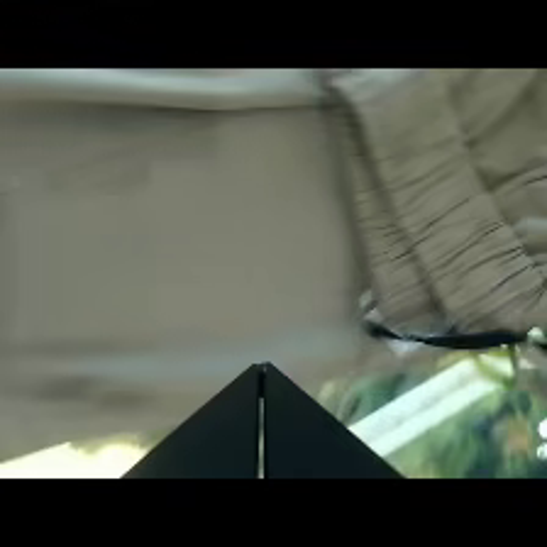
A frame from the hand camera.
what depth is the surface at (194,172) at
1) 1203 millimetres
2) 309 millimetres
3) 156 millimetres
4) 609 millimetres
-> 2
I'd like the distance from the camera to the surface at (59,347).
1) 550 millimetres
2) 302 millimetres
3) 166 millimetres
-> 2
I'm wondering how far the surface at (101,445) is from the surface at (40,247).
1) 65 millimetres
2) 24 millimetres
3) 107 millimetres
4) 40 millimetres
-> 3
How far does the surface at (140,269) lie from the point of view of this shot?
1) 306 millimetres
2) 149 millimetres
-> 1
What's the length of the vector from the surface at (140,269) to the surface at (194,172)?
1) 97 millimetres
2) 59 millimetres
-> 2
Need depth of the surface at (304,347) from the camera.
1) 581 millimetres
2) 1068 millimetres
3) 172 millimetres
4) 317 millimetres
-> 4
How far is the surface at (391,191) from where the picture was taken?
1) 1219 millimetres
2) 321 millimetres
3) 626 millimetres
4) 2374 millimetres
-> 2
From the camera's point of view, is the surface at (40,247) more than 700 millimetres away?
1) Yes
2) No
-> 2
